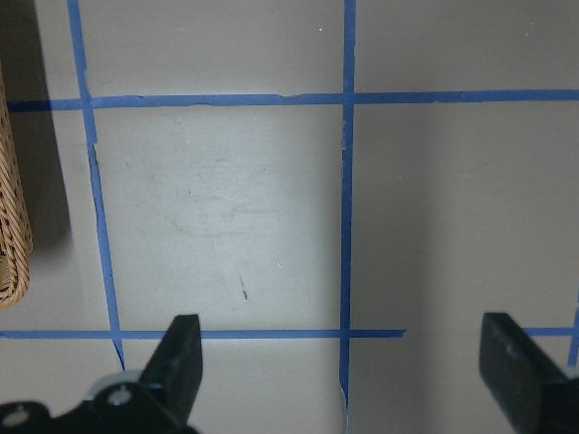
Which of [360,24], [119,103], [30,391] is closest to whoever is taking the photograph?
[360,24]

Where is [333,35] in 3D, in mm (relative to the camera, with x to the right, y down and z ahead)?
(39, -159, 403)

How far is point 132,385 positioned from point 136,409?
0.034 ft

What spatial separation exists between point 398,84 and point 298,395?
1.109ft

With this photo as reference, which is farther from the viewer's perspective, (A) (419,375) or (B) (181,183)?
(A) (419,375)

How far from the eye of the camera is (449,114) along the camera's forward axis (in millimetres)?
416

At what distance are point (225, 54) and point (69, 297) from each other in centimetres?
29.3

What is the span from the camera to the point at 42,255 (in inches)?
18.70

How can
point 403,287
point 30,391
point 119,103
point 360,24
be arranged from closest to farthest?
point 360,24 → point 119,103 → point 403,287 → point 30,391

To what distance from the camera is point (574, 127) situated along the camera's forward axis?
413 millimetres

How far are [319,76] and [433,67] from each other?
0.330ft

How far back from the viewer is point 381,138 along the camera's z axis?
426 mm

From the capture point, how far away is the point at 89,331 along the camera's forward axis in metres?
0.50

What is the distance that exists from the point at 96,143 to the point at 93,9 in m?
0.12

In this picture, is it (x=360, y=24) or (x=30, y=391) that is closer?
(x=360, y=24)

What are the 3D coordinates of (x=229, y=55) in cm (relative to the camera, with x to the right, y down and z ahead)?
(-5.3, -14.4, 41.3)

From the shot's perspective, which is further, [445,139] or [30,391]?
[30,391]

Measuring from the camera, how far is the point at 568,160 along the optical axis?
0.42m

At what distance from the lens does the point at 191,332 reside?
135 mm

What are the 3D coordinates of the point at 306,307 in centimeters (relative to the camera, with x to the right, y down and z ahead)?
(1.8, 9.3, 47.7)

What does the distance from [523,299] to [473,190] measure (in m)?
0.13

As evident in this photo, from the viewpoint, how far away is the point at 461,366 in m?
0.49

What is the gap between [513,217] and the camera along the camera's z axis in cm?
43.9
